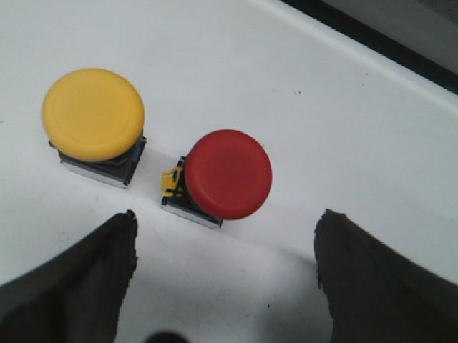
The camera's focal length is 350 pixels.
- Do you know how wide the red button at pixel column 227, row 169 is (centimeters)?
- 3.7 centimeters
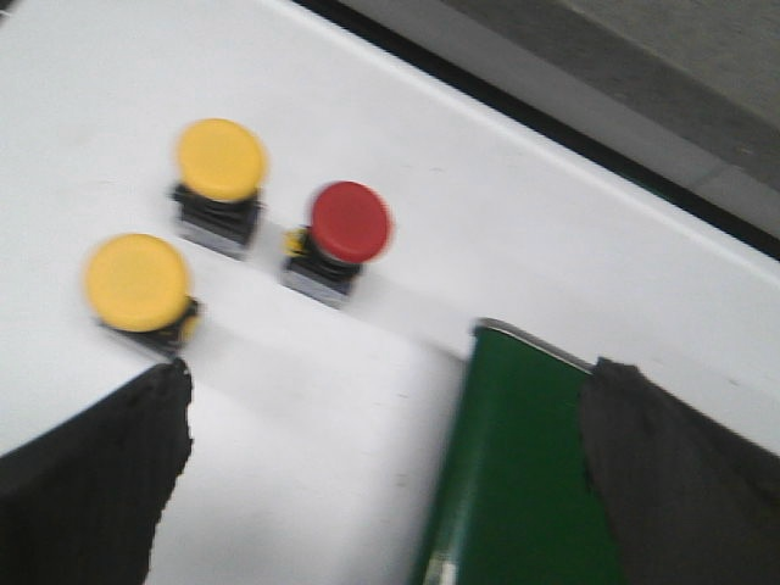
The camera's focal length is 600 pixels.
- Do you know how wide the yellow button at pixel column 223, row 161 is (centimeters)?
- 3.7 centimeters
